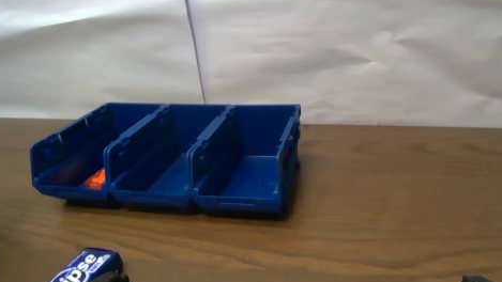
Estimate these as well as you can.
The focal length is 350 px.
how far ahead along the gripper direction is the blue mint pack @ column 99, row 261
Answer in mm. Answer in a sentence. Ignoring sideways offset, the blue mint pack @ column 99, row 261 is ahead of the fingertips along the tool axis by 161mm.
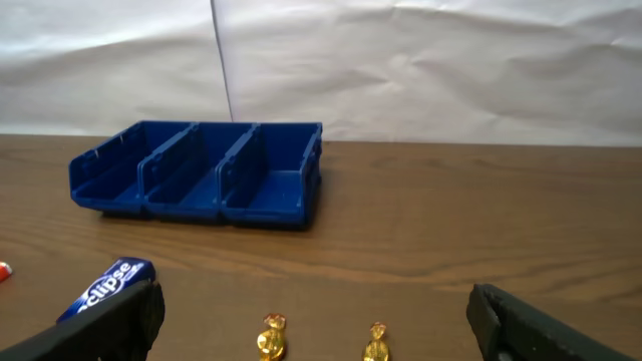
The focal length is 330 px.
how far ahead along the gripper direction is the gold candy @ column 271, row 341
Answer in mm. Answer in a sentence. Ignoring sideways offset, the gold candy @ column 271, row 341 is ahead of the fingertips along the tool axis by 95mm.
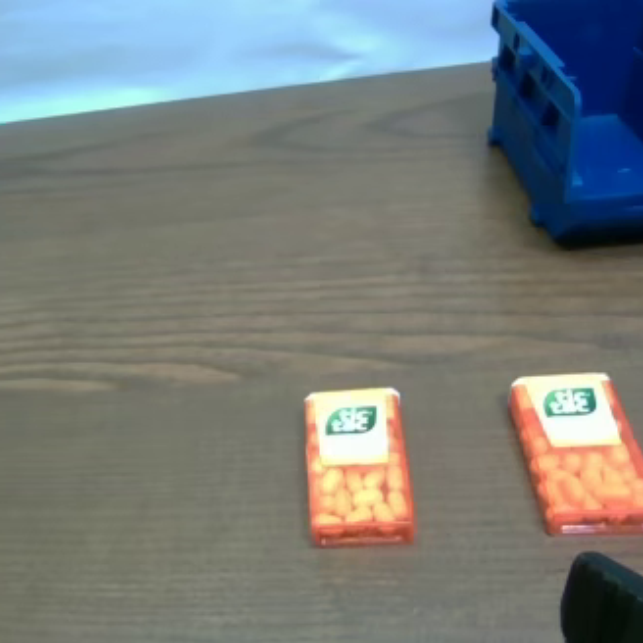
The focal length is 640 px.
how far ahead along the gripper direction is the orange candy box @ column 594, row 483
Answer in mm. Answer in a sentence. Ignoring sideways offset, the orange candy box @ column 594, row 483 is ahead of the fingertips along the tool axis by 114mm.
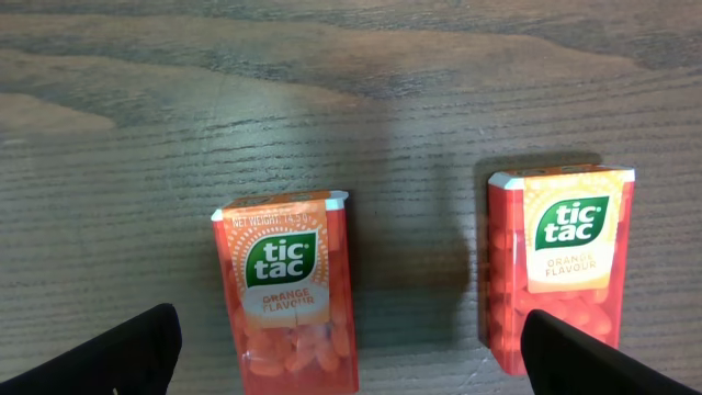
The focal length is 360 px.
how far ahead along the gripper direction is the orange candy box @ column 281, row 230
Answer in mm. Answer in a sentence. Ignoring sideways offset, the orange candy box @ column 281, row 230 is ahead of the fingertips along the tool axis by 15mm.
